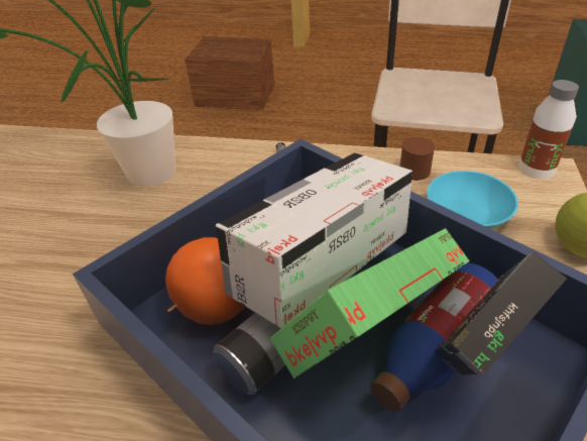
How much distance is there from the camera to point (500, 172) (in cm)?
65.1

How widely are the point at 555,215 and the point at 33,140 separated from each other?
30.02 inches

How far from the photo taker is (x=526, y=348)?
1.434 ft

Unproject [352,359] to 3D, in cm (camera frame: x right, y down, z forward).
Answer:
(5.5, 13.0, 44.1)

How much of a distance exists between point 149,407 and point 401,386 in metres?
0.22

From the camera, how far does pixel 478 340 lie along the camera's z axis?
1.002 feet

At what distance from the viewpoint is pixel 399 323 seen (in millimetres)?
468

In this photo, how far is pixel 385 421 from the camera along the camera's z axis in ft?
1.30

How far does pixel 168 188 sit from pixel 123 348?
0.26 meters

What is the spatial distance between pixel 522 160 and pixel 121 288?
529mm

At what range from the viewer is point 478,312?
0.31m

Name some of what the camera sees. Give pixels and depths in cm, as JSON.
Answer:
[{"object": "bowl", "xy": [475, 197], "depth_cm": 60.6}, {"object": "cylinder", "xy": [418, 156], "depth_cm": 62.1}, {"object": "box", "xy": [365, 301], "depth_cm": 33.5}]

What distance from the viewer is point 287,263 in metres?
0.36

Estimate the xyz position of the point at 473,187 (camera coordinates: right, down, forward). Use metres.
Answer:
(0.234, -0.043, 0.611)

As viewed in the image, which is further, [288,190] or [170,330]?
[170,330]

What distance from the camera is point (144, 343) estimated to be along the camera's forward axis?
0.38 metres
